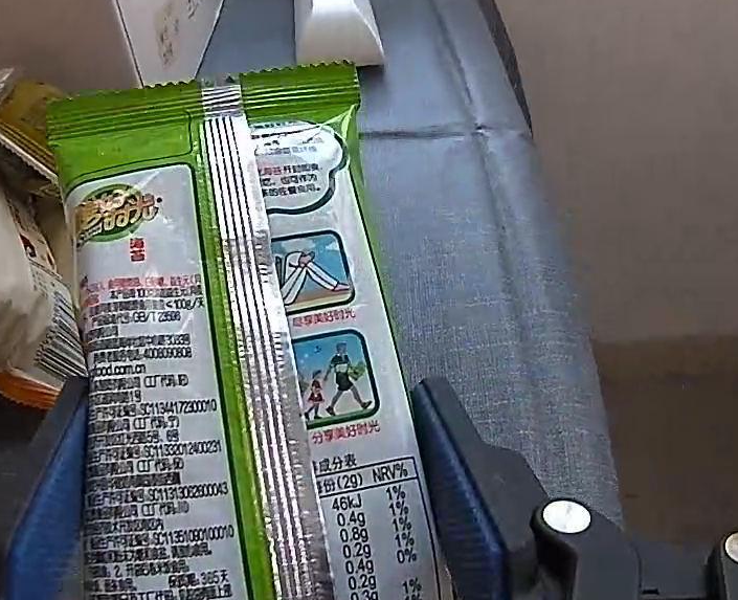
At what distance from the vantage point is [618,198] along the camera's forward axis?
658mm

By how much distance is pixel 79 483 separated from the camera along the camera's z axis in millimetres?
93

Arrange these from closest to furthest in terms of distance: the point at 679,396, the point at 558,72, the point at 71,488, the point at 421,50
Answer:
1. the point at 71,488
2. the point at 421,50
3. the point at 558,72
4. the point at 679,396

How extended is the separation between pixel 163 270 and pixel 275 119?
4.7cm

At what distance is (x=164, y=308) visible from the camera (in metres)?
0.12

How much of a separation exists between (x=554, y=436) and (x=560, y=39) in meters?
0.43

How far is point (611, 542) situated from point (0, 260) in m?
0.17

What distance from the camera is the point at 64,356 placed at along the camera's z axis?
0.18 m

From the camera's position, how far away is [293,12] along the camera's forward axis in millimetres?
344

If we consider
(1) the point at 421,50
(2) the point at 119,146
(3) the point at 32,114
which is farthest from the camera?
(1) the point at 421,50

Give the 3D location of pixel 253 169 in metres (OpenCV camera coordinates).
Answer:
(-0.025, -0.028, 0.135)

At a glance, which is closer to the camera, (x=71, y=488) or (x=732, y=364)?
(x=71, y=488)

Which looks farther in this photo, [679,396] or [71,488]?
[679,396]

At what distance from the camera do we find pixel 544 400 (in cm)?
19.7

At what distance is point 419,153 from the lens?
0.27 m

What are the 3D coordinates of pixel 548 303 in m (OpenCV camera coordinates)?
(0.063, 0.002, 0.222)

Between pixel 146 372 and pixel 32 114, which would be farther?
pixel 32 114

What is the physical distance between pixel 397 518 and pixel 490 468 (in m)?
0.02

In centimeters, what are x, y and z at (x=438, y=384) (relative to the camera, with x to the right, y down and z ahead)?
(1.2, 1.5, 11.2)

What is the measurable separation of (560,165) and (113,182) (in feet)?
1.85

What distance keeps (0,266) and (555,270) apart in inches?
7.40

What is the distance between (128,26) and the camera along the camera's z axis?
9.08 inches

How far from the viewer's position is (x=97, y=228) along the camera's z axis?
0.404 feet
